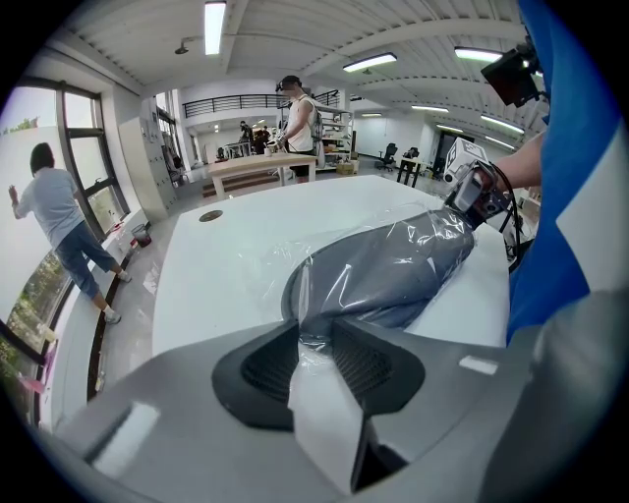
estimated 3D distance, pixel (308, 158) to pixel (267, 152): 520 mm
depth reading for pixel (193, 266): 181 mm
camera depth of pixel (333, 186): 473 mm
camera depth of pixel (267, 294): 155 mm
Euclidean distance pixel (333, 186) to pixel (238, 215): 321 mm
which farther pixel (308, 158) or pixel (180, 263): pixel (308, 158)
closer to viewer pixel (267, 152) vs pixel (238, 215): pixel (238, 215)
